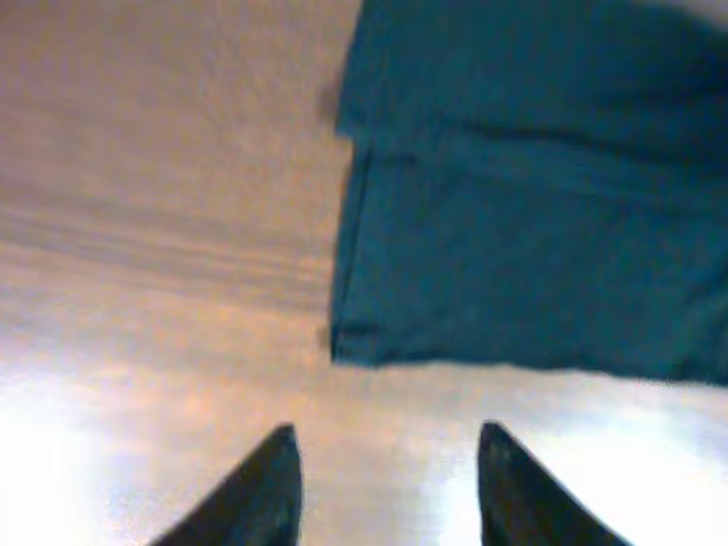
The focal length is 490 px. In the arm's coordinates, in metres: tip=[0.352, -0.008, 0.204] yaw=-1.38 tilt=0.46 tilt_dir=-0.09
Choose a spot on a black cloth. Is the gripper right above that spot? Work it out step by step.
Black cloth: at (608, 220)
Spot straight below the gripper: (343, 322)
Gap right in the image ≈ 0.176 m
Gap up in the image ≈ 0.068 m
Image right, in the arm's axes = (cos(yaw), sin(yaw)) = (cos(-1.38), sin(-1.38)) = (0.190, -0.982)
Image up, in the arm's axes = (-sin(yaw), cos(yaw)) = (0.982, 0.190)
Move = gap right · image right + gap up · image up = 0.176 · (0.190, -0.982) + 0.068 · (0.982, 0.190) = (0.100, -0.160) m
Goal = tip + move = (0.352, -0.008) + (0.100, -0.160) = (0.452, -0.168) m
Length of the move = √(0.100² + (-0.160)²) = 0.189 m
Lined up (within 0.02 m)? 0.189 ≥ 0.02, so no
